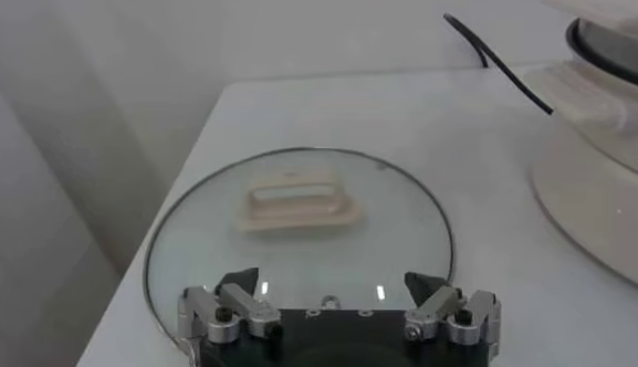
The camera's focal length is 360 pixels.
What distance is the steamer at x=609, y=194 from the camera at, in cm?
The depth is 28 cm.
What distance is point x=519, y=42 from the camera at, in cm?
The depth is 60 cm.
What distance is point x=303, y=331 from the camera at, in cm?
The depth is 15 cm.
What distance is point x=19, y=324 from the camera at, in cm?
The depth is 51 cm.
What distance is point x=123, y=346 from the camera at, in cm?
The depth is 27 cm.
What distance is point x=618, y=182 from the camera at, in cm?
The depth is 27 cm.
